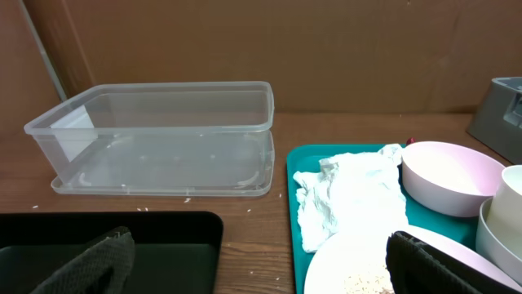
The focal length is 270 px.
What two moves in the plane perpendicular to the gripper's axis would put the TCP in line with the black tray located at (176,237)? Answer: Left by 94 mm; down by 145 mm.
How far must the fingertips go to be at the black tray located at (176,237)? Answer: 228 mm.
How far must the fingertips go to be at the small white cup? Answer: 268 mm.
